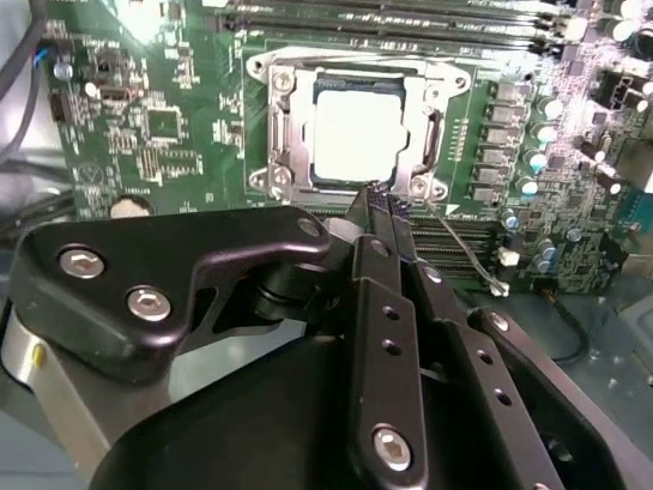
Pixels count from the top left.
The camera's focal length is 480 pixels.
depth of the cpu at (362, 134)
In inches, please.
around 8.8 in
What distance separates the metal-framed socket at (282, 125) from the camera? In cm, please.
around 22.5 cm
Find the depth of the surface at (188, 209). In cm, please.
around 25.4 cm
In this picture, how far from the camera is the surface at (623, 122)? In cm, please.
around 22.9 cm
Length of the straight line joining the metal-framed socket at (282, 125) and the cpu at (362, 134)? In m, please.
around 0.038 m
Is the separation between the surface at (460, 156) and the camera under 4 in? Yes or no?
no
